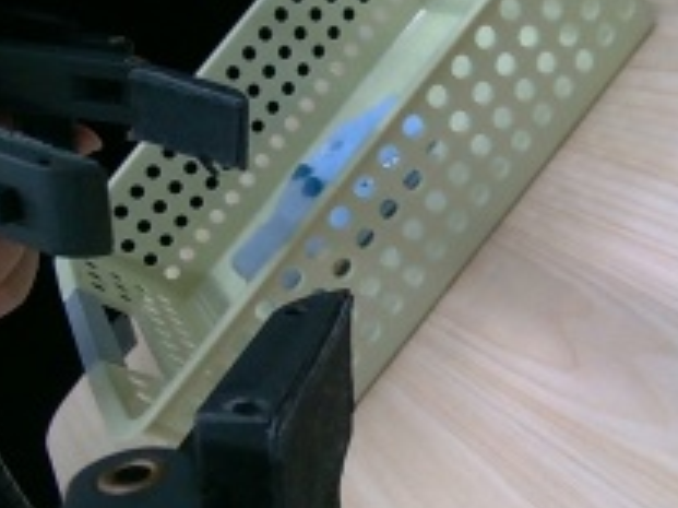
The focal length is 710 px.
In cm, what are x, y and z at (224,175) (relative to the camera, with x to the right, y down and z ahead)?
(-6.8, -4.8, 46.0)

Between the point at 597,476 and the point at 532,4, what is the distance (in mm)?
181

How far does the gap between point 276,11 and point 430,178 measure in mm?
199

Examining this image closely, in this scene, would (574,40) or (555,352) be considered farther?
(574,40)

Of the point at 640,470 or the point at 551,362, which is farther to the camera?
the point at 551,362

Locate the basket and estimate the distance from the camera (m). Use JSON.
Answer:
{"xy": [489, 77], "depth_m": 0.281}

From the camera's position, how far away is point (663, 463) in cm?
20.7

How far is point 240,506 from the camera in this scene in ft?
0.23

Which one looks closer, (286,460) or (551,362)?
(286,460)

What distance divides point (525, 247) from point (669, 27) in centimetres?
12.1

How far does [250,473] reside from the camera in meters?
0.07

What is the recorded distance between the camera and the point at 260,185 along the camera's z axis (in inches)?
18.56

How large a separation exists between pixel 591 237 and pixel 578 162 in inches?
1.73

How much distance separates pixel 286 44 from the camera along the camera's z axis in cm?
44.4

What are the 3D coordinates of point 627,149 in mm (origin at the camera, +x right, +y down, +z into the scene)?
(121, -45, 286)

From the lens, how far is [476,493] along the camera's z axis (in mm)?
251

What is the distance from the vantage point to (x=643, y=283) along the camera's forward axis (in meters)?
0.25

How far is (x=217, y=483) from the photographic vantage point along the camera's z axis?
0.07 meters
